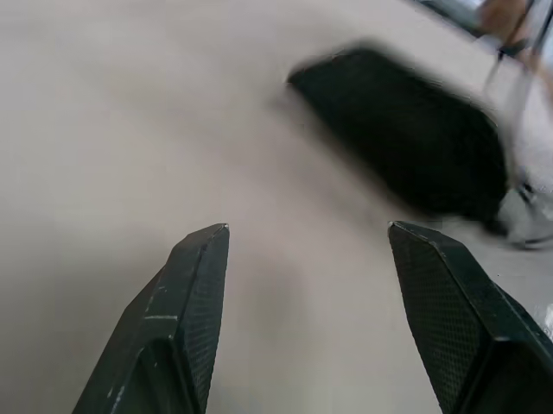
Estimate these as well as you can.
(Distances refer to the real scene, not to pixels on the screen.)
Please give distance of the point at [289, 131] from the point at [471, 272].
Roughly 13.4cm.
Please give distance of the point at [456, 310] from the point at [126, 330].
Roughly 6.2cm.
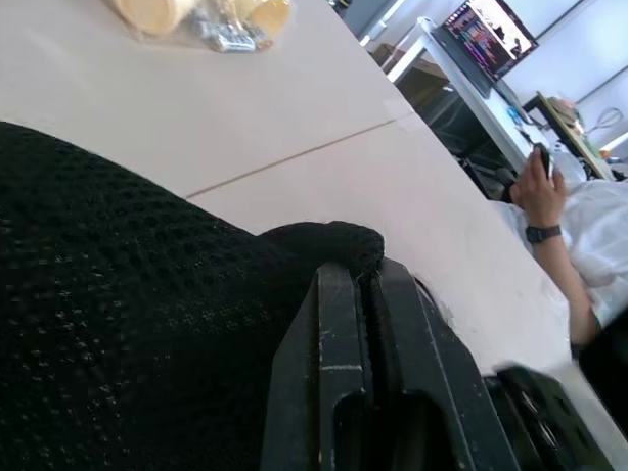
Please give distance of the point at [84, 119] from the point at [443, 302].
Roughly 32.0cm.
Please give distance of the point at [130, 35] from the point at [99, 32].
Roughly 2.3cm.
